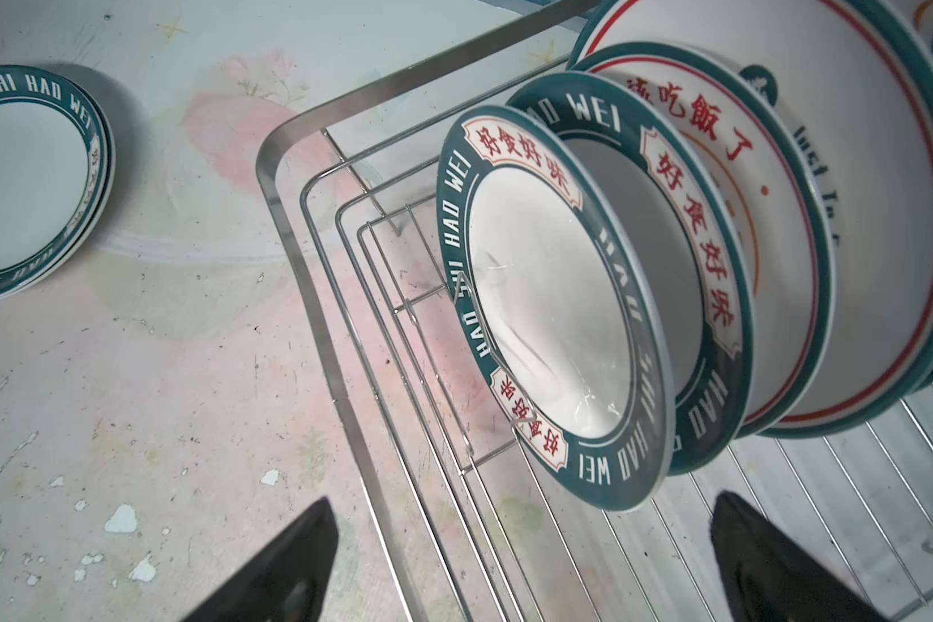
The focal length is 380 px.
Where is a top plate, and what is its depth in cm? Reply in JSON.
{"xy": [610, 441], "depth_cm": 16.2}
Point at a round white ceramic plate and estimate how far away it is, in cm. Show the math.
Pixel: (719, 114)
Edge pixels: (658, 43), (810, 382)
Apparent size = √((810 − 658)² + (382 − 43)²) = 372 px
Physical size ≈ 12.7 cm
Depth = focal length × physical size / apparent size = 380 × 12.7 / 372 = 13.0 cm
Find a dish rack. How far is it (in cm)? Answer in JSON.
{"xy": [897, 498], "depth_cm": 26.9}
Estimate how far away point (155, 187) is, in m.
0.31
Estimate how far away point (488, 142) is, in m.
0.17
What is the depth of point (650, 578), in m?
0.26
